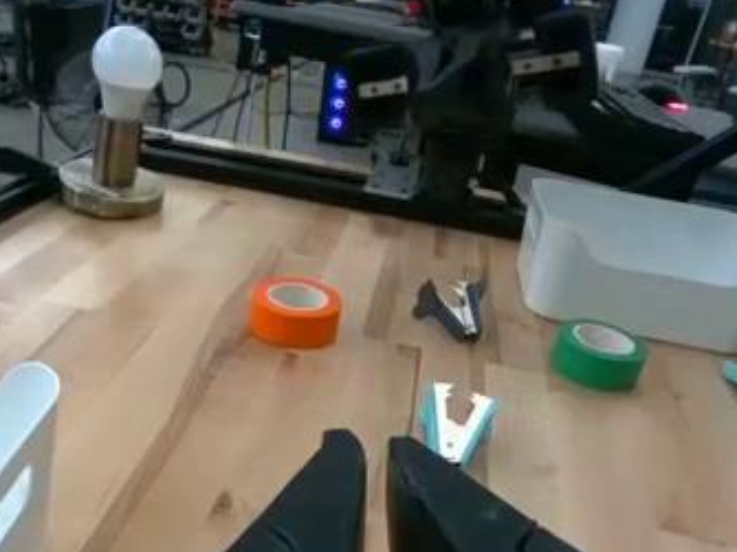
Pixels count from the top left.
Which way, left or right, should you tell someone standing in front of the camera and facing it to turn so the green tape roll is straight ahead? left
If something struck the white tray at (x=683, y=297) on its right as seen in the photo, would the white tray at (x=683, y=297) move toward the edge or the middle of the frame? the middle
